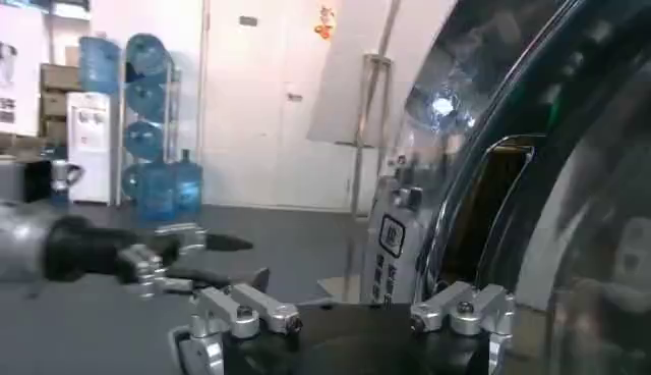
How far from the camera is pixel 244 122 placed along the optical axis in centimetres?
313.6

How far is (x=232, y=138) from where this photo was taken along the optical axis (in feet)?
10.30

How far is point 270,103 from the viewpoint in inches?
123.86

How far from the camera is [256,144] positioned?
126.01 inches

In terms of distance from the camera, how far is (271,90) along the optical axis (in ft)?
10.26

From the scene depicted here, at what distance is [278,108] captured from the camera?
3171mm

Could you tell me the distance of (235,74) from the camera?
3.03 meters
